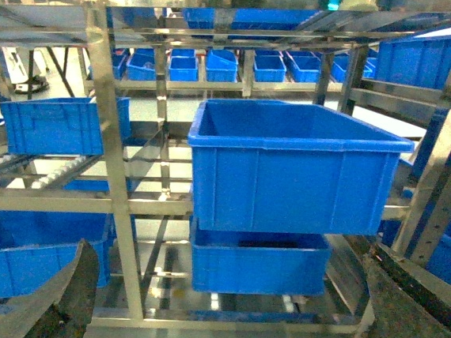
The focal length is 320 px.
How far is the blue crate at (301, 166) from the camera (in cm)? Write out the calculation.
Physical size ~ 32.6 cm
Edges: (192, 163), (394, 170)
Size in pixels = sqrt((394 - 192)**2 + (170 - 163)**2) = 202 px
Distance from the camera = focal length * physical size / size in pixels = 320 * 32.6 / 202 = 51.6 cm
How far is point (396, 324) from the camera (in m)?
0.083
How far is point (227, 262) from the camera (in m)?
0.944
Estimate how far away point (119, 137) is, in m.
0.626
